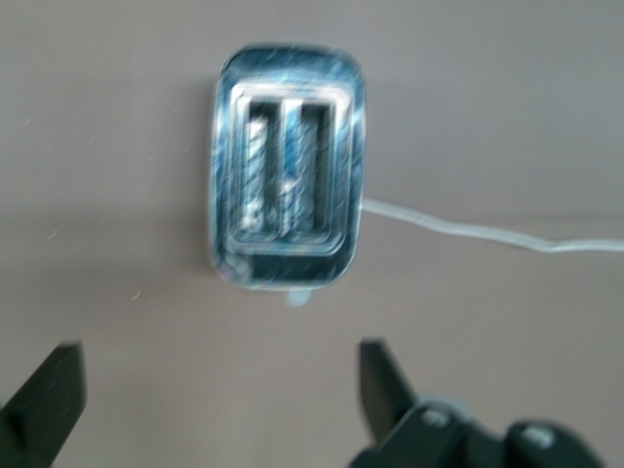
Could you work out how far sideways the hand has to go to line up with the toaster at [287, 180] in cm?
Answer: Right by 5.0 cm.
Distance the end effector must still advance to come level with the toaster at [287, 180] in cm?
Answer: 31.0 cm.
